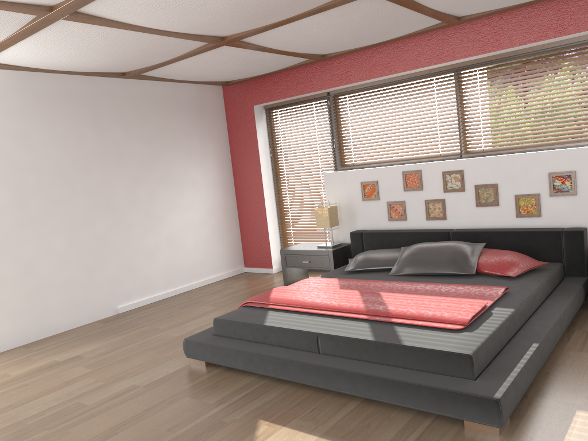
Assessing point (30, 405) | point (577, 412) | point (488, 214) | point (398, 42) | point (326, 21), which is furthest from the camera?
point (398, 42)

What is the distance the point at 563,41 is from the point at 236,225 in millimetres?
4153

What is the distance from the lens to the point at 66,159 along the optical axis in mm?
4896

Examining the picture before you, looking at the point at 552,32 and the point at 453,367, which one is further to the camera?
the point at 552,32

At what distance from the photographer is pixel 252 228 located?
258 inches

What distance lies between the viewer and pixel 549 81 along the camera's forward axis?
172 inches

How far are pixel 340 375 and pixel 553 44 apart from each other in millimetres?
3380

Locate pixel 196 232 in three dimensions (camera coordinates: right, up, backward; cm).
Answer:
(-118, -15, -613)

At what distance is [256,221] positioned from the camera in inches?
256

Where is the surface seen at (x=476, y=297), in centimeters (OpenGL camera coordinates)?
(118, -50, -330)

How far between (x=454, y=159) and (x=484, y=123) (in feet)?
1.45

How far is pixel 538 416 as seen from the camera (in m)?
2.42

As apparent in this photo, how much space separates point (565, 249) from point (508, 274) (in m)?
0.69

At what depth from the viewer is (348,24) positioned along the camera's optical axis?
3.91 metres

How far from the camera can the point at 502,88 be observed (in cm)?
467

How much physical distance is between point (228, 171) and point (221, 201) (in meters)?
0.42

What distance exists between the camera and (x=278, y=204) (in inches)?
256

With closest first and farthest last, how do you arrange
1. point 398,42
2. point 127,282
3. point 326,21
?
point 326,21, point 398,42, point 127,282

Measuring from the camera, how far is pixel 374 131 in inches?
216

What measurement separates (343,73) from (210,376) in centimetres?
346

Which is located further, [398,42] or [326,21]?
[398,42]

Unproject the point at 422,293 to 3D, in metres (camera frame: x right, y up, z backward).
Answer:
(0.89, -0.51, -3.52)
